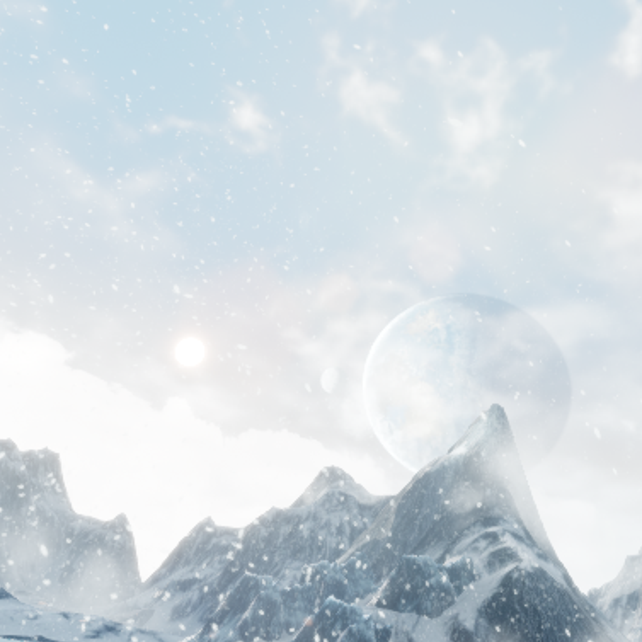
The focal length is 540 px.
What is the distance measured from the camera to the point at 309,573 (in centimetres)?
5828

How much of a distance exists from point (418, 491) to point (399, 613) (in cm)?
2392

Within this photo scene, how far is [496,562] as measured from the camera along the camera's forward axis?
48822mm

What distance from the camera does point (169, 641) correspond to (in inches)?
2713

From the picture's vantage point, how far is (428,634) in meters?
40.9

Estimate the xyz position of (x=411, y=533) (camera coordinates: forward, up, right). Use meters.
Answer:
(61.79, -23.77, 10.83)

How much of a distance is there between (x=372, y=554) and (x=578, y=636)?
25.7 metres

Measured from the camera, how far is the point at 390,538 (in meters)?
62.4

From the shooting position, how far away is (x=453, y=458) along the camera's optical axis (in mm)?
71077

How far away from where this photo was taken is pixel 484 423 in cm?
7543

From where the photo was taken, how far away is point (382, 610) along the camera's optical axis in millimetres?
44014

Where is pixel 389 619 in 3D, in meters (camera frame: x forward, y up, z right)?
(42.84, -22.65, 5.75)

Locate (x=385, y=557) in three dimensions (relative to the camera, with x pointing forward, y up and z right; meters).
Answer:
(60.53, -25.64, 7.79)

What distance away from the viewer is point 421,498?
6571 centimetres

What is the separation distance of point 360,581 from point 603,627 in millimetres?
23012
